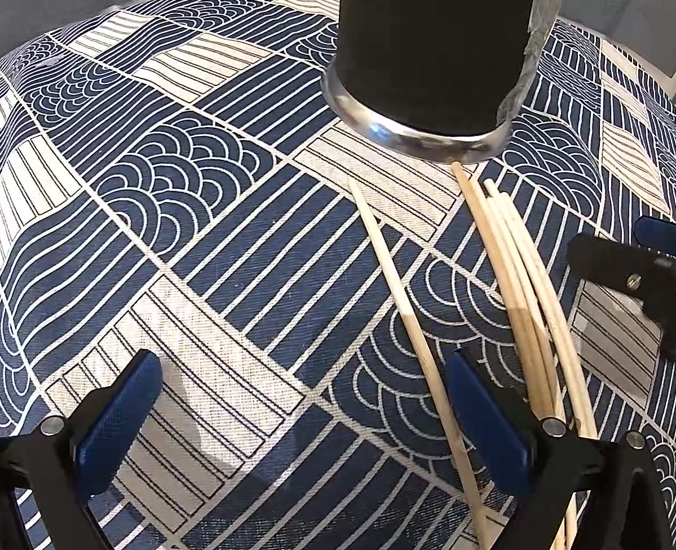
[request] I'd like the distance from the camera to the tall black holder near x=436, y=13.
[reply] Looks like 9.8 cm.
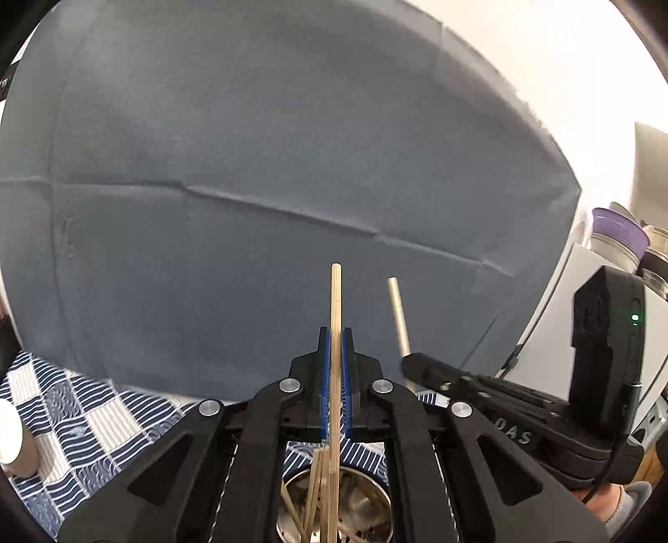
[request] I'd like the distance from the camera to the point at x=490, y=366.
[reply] Looks like 58.1 cm.
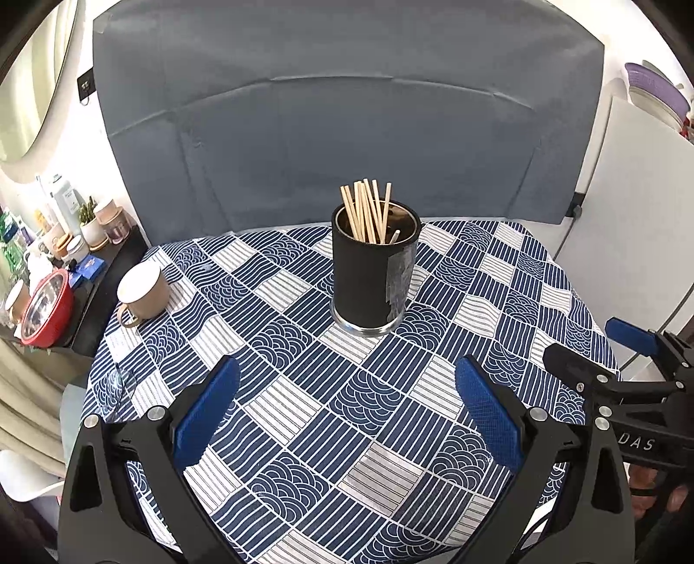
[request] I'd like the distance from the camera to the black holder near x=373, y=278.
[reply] Looks like 30.5 cm.
